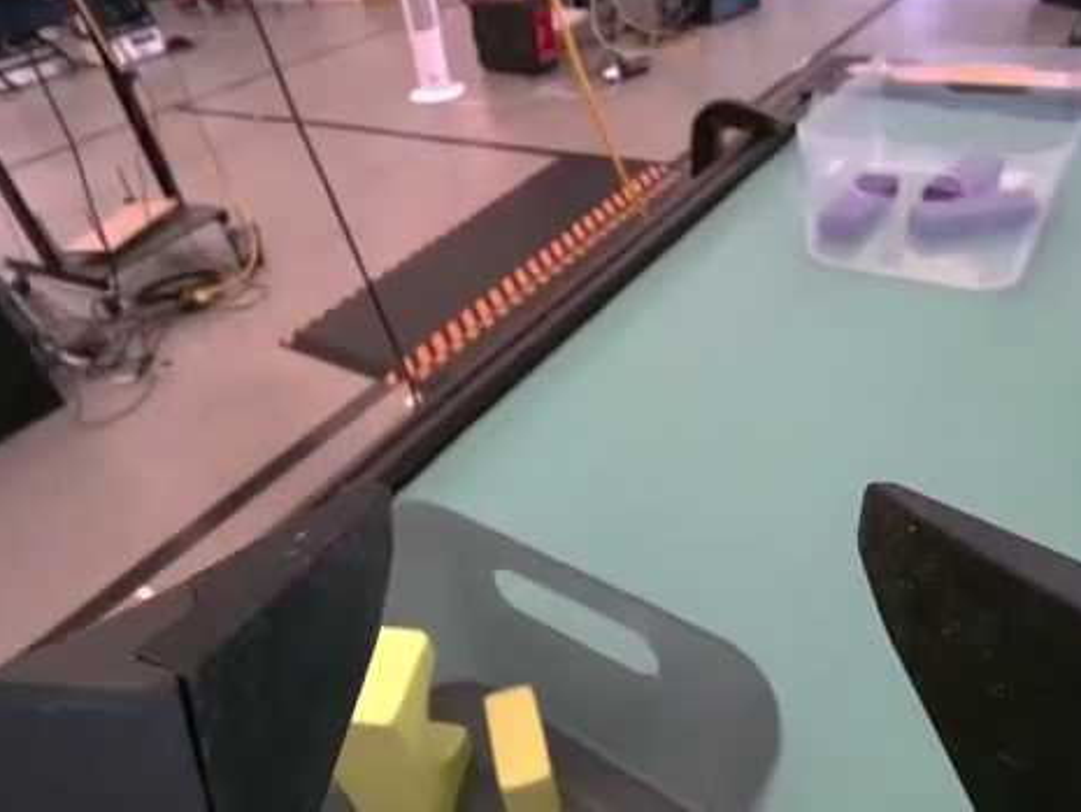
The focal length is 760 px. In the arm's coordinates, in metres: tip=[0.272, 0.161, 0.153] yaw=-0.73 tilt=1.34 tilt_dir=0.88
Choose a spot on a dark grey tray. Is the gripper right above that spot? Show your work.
Dark grey tray: at (598, 650)
Spot straight below the gripper: below the image
Offset right in the image ≈ -0.012 m
Offset up in the image ≈ 0.062 m
Image right, in the arm's axes = (cos(yaw), sin(yaw)) = (cos(-0.73), sin(-0.73)) = (0.745, -0.667)
Image up, in the arm's axes = (-sin(yaw), cos(yaw)) = (0.667, 0.745)
Move = offset right × image right + offset up × image up = -0.012 × (0.745, -0.667) + 0.062 × (0.667, 0.745) = (0.032, 0.054) m
New position = tip + move = (0.272, 0.161) + (0.032, 0.054) = (0.304, 0.215) m
Distance to move = √(0.032² + 0.054²) = 0.063 m
Lined up (within 0.02 m)? 0.063 ≥ 0.02, so no
